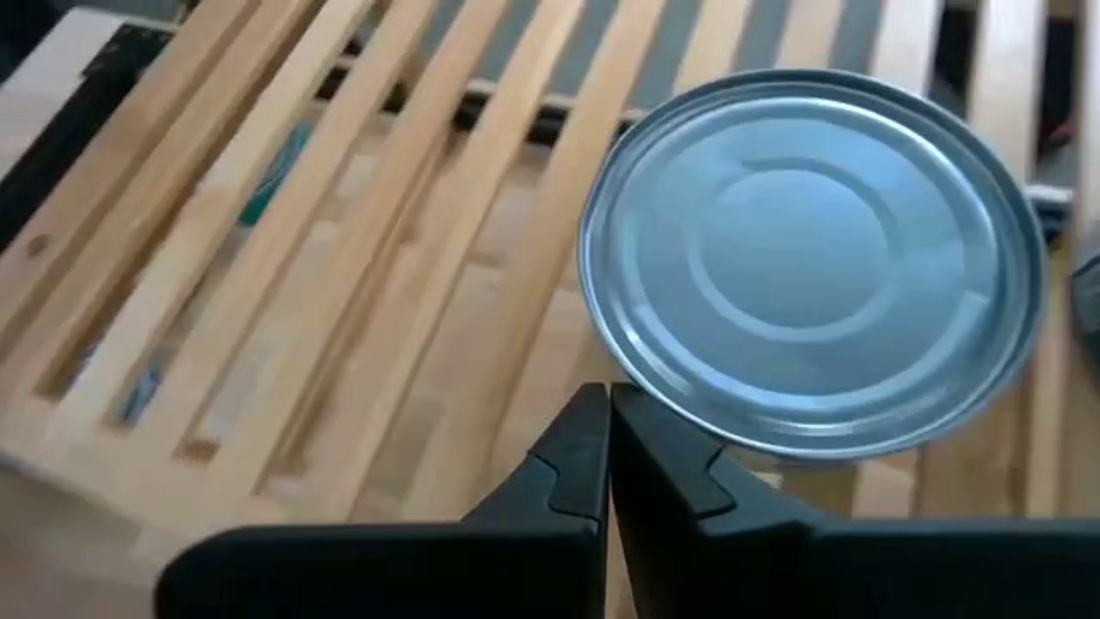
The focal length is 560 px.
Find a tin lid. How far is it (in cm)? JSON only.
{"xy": [812, 258], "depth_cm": 10.7}
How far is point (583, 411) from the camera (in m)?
0.09
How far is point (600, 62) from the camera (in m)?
0.18
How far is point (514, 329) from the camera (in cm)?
14.6
